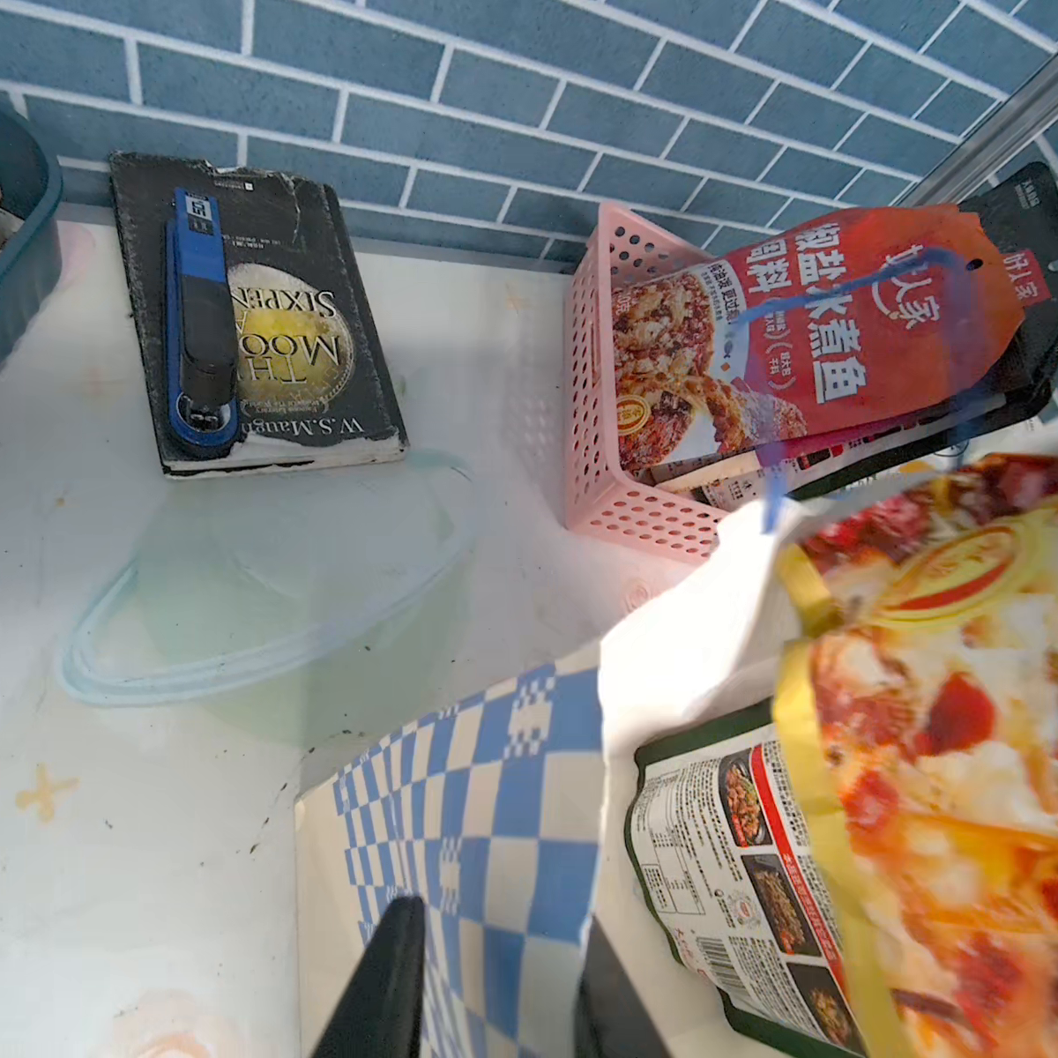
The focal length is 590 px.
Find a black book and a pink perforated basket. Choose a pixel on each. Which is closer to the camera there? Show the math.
Black book: pixel (320, 409), depth ≈ 38.0 cm
Pink perforated basket: pixel (614, 509), depth ≈ 42.2 cm
Comparison: 38.0 < 42.2
Closer: black book
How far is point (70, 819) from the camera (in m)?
0.28
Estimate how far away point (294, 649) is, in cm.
34.2
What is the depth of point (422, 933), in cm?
8.3
